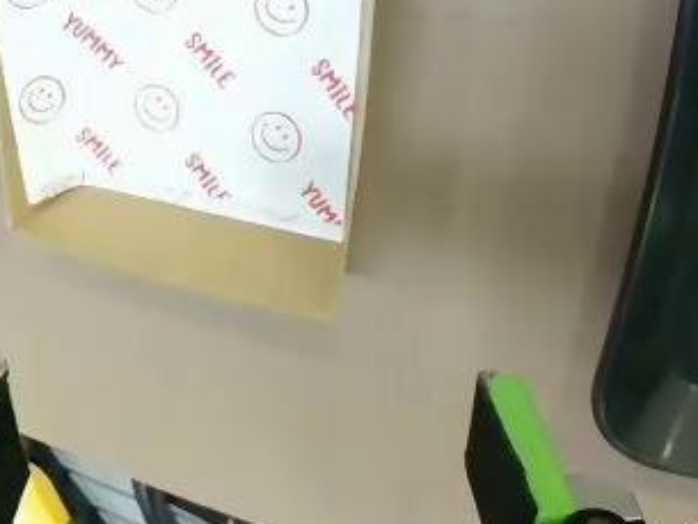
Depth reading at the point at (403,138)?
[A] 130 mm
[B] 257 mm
[B]
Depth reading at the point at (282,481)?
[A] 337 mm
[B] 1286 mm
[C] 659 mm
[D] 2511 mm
[A]
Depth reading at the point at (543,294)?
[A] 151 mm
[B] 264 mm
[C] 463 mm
[B]
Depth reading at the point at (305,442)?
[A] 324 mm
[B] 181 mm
[A]
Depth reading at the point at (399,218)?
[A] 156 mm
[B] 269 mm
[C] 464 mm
[B]
